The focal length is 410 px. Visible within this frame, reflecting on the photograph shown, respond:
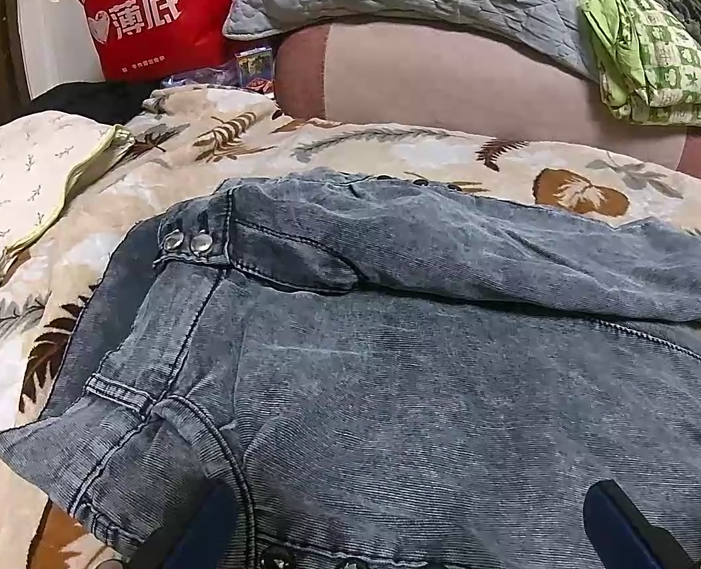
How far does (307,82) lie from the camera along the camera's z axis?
620 mm

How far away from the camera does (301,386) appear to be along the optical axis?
18.7 cm

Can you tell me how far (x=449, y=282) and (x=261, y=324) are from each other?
0.113m

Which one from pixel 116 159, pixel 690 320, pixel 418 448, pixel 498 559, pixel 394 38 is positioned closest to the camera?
pixel 498 559

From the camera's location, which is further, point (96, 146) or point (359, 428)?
point (96, 146)

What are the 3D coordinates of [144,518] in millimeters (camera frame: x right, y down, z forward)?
(-90, 90, 134)

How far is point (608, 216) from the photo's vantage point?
1.251 ft

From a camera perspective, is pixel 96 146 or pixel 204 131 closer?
pixel 96 146

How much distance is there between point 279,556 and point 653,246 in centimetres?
37.6

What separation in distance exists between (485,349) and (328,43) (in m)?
0.581

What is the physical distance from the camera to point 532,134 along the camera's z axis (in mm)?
582

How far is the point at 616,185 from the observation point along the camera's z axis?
0.447 m

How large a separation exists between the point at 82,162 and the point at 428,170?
429 millimetres

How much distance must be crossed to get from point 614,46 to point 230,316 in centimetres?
62.5

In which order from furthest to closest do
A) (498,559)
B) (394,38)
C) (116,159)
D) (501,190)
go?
(394,38) → (116,159) → (501,190) → (498,559)

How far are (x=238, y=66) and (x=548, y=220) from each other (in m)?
0.565

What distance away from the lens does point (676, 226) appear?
37.4 centimetres

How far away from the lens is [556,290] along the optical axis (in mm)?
233

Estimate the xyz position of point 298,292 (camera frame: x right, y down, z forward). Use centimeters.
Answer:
(-3.2, 0.4, 24.9)

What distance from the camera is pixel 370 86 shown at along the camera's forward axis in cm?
60.0

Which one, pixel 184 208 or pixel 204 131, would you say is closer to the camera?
pixel 184 208

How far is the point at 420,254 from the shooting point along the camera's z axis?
246mm

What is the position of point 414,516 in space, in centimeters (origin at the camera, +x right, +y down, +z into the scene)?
(2.4, 9.3, 14.4)
